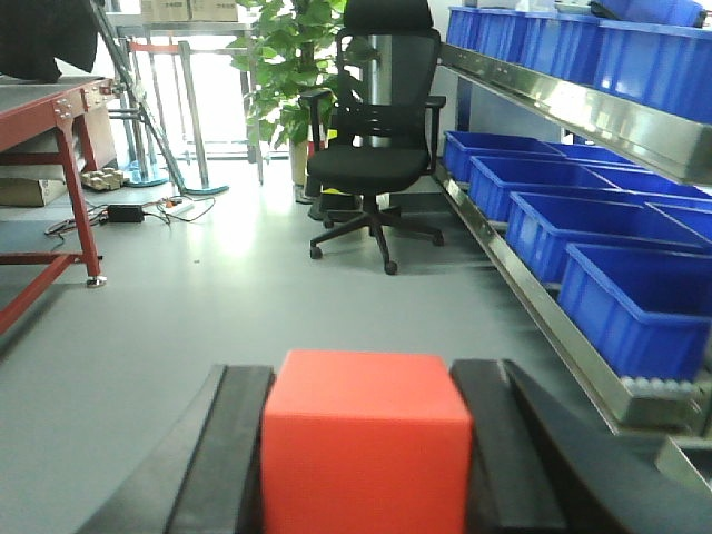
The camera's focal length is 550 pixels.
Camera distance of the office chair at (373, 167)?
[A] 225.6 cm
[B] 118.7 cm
A
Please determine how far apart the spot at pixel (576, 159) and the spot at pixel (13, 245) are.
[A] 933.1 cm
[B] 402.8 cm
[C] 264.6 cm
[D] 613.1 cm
C
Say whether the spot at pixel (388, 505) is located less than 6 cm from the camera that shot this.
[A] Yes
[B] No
B
